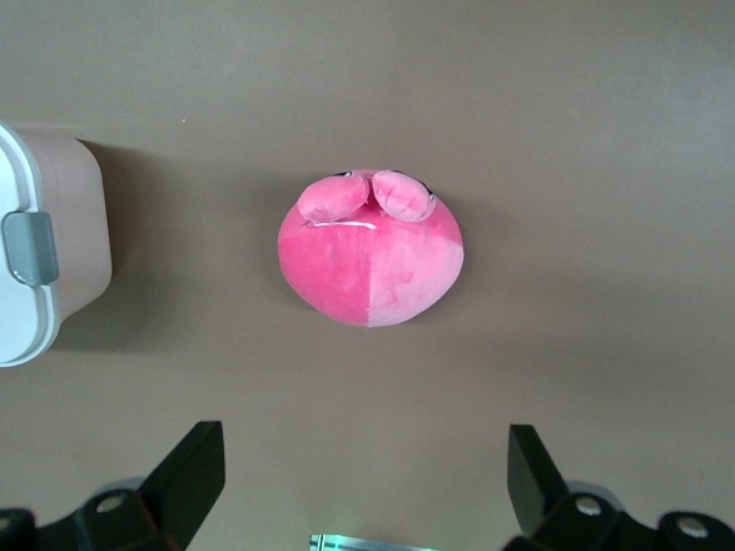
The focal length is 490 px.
Prompt: To close the horizontal gap between the lid and the gripper by moving only the gripper, should it be shifted left or right?
Response: Left.

Prompt: Putting the toy and the lid in a lunchbox without changing their sideways order in the image, on which side does the toy end up: left or right?
Response: Right.

